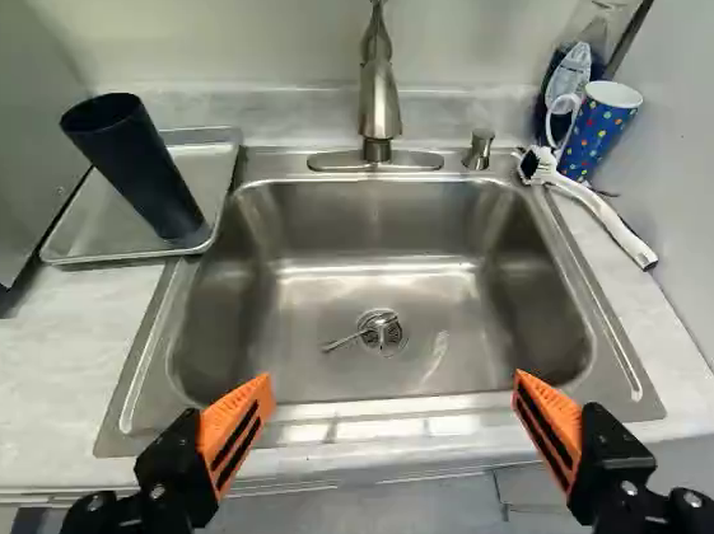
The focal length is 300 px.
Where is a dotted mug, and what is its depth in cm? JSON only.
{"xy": [611, 103], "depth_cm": 45.2}
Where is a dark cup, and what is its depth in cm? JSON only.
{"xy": [113, 129], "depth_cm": 31.8}
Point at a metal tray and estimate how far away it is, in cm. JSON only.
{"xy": [99, 228], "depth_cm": 46.6}
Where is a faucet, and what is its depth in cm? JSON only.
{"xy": [379, 106], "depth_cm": 32.1}
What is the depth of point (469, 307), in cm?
66.7
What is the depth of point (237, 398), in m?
0.148
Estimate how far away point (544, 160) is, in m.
0.527
